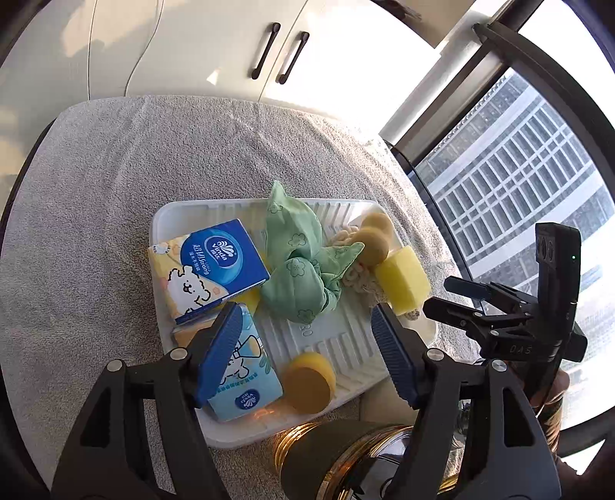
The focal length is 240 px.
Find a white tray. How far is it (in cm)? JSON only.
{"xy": [340, 334], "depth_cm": 22.2}
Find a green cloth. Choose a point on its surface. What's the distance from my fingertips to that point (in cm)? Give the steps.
Where the fingertips would meet: pixel (304, 307), depth ≈ 13.1 cm
Green cloth: pixel (302, 289), depth ≈ 17.4 cm
Ahead = object depth − fingertip depth = 17.4 − 13.1 = 4.3 cm
Right of the fingertips ≈ -0.2 cm
Down from the fingertips ≈ -0.3 cm
Total distance = √(ahead² + right² + down²) = √(4.3² + (-0.2)² + (-0.3)²) = 4.3 cm
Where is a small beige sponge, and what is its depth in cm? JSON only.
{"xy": [308, 380], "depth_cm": 14.7}
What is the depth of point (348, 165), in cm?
37.9
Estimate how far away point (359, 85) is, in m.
0.470
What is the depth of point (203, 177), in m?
0.243
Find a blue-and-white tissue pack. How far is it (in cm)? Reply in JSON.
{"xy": [201, 268], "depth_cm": 14.1}
